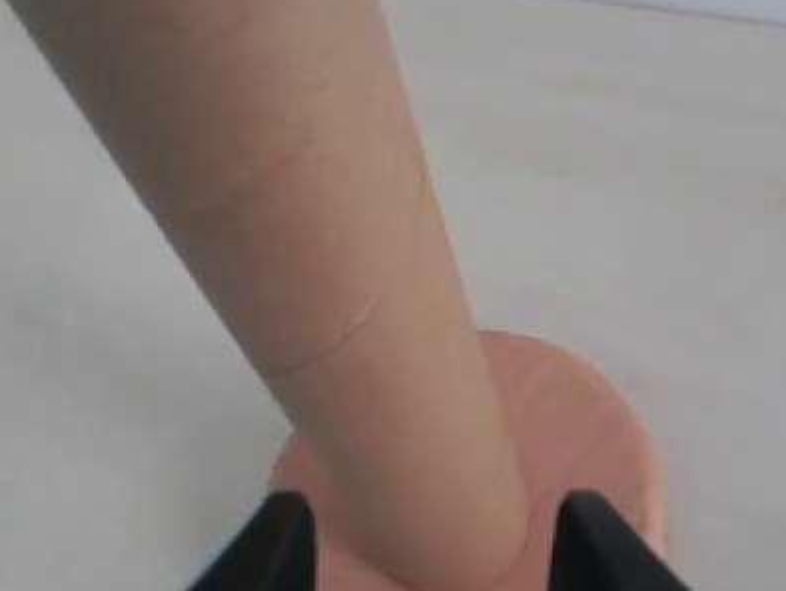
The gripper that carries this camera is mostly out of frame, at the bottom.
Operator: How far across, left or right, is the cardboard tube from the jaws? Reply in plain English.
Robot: Around 1.2 in to the left.
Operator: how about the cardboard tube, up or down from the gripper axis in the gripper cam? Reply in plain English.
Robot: Up, toward the cardboard tube.
